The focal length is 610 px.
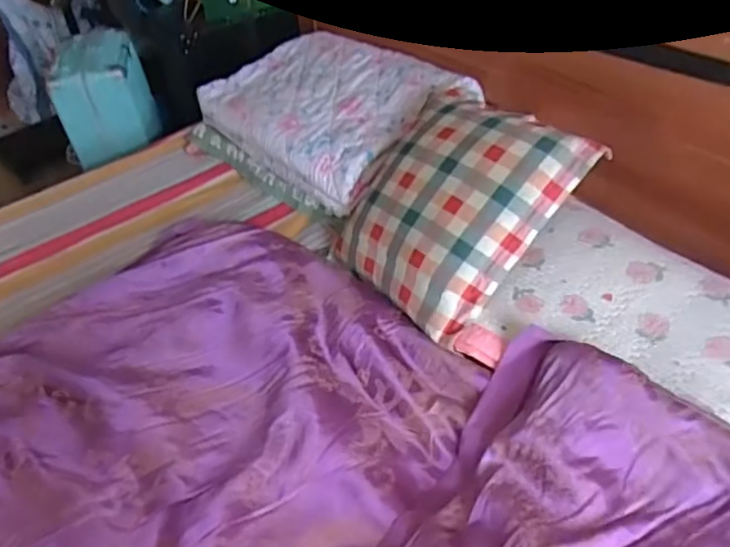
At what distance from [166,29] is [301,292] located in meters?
1.316

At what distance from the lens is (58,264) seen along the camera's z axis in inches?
53.07

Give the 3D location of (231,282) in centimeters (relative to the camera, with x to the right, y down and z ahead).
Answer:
(-25.8, 1.7, 118.5)

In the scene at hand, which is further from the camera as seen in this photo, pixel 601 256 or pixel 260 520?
pixel 601 256

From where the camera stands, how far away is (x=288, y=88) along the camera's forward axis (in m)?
1.526

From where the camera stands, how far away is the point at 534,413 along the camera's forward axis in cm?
86.8

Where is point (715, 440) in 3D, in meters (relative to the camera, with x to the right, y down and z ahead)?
(0.445, 0.212, 0.778)

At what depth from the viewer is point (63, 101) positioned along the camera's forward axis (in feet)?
6.184

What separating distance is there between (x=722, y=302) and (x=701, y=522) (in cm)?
36.1

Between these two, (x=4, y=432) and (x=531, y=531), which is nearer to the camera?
(x=531, y=531)

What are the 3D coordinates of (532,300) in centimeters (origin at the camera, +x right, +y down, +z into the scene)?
(27.6, 4.4, 101.1)

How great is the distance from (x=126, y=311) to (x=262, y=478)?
49.9 centimetres

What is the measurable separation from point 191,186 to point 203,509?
916mm

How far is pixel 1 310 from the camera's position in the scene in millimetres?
1260

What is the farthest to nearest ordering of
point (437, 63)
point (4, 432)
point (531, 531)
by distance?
point (437, 63) > point (4, 432) > point (531, 531)

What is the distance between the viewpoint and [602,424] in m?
0.829

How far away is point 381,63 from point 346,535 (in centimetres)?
110.0

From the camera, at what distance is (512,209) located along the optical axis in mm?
1009

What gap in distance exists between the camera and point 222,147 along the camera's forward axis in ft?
5.330

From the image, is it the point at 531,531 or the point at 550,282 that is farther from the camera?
the point at 550,282

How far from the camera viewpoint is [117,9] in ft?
6.979

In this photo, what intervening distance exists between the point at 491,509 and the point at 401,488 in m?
0.141

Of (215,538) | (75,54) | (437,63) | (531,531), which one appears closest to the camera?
(531,531)
